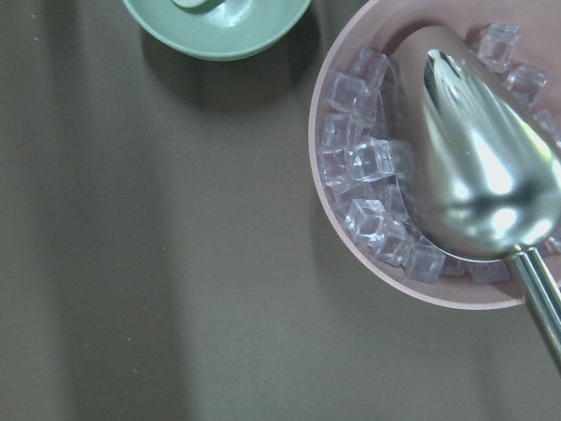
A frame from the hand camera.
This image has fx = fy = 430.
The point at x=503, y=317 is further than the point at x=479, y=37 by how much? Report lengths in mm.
57 mm.
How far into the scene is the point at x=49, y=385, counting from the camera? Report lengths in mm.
329 mm.
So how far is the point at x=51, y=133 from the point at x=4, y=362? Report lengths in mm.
178 mm.
